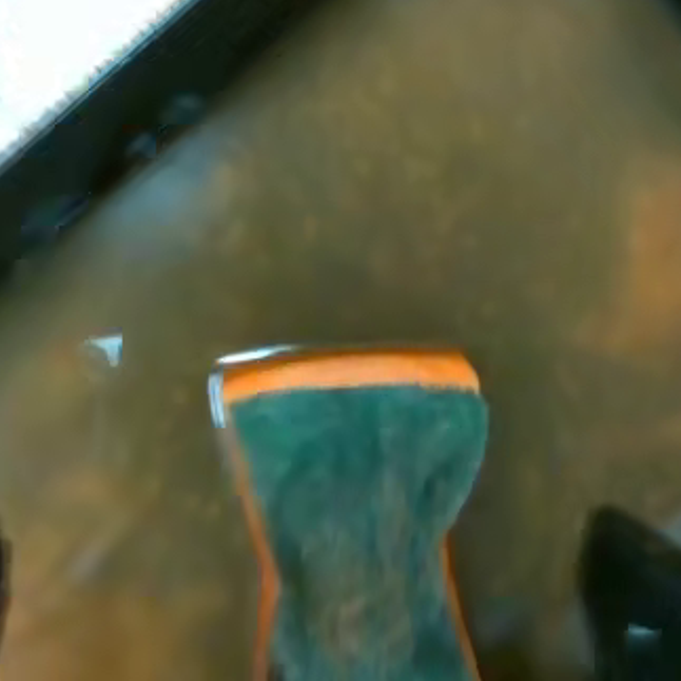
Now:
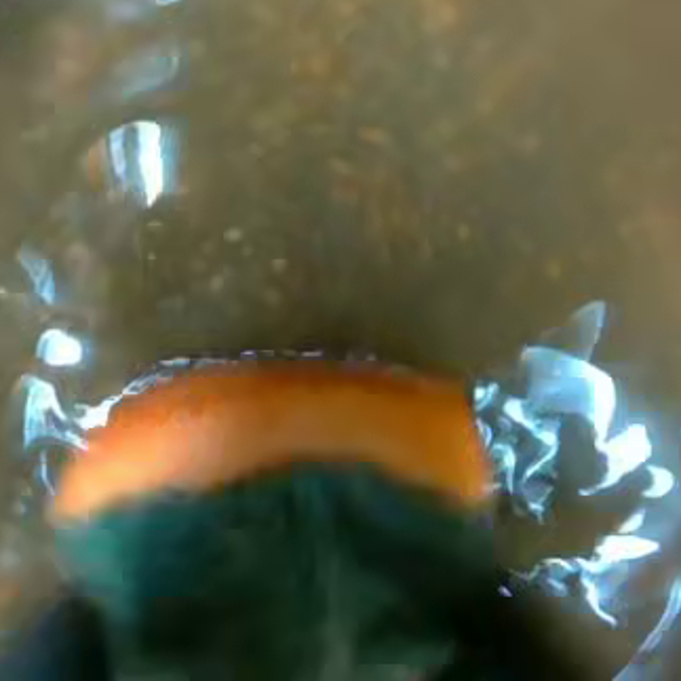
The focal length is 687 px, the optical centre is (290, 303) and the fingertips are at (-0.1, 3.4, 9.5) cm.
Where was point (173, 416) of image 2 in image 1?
[279, 372]
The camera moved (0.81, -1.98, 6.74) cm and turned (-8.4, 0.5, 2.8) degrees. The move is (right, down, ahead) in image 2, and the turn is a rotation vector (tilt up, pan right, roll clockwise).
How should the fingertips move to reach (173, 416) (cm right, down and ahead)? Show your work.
Same point in image 1: (279, 372)
Lens distortion: small
Without the rotation = (279, 372) rotated by (8.4, -0.5, -2.8) degrees = (274, 272)
Parallax in y = 272 - 416 = -144 px
Pixels from centre = 272 - 303 = -31 px
Depth = (focal length * move down - pixels from centre * move ahead) / parallax = (687 * (-1.98) - (-31) * 6.74) / (-144) = (-1360.26 - (-208.94)) / (-144) = -1151.32 / (-144) = 8.0 cm
Right of the camera = (x - centre x) * depth / focal length = (173 - 290) * 8.0 / 687 = -1.4 cm
Down from the camera = (y - centre y) * depth / focal length = (416 - 303) * 8.0 / 687 = 1.3 cm
From the fingertips = (right, down, depth) - fingertips = (-1.4, 1.3, 8.0) - (-0.1, 3.4, 9.5) = (-1.3, -2.1, -1.5) cm
Between the fingers? no
